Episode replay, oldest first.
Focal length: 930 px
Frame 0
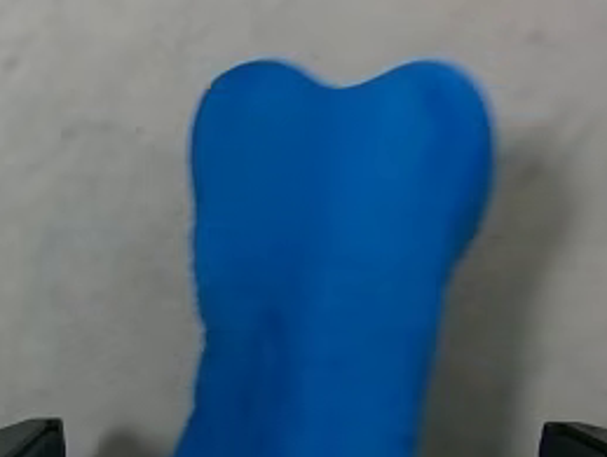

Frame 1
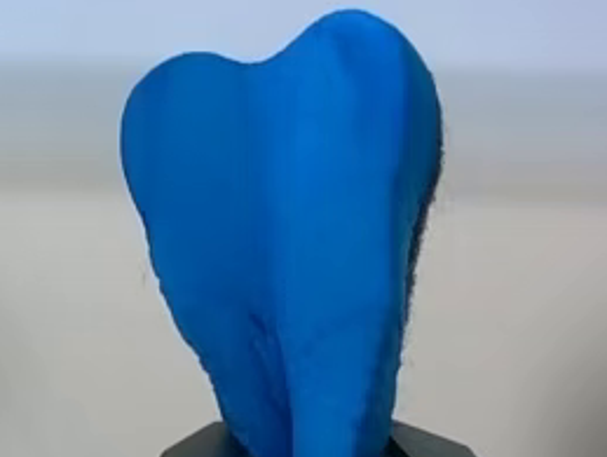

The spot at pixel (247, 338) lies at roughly 8.8 cm from the camera.
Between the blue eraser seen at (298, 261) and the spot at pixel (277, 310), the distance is 0.5 cm.
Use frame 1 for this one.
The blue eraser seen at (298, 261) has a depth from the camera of 9.0 cm.
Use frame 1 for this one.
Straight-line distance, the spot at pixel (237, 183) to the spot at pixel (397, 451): 3.1 cm.
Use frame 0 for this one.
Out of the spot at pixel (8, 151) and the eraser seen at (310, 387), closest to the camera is the eraser seen at (310, 387).
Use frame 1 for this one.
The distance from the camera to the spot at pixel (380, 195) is 9.1 cm.
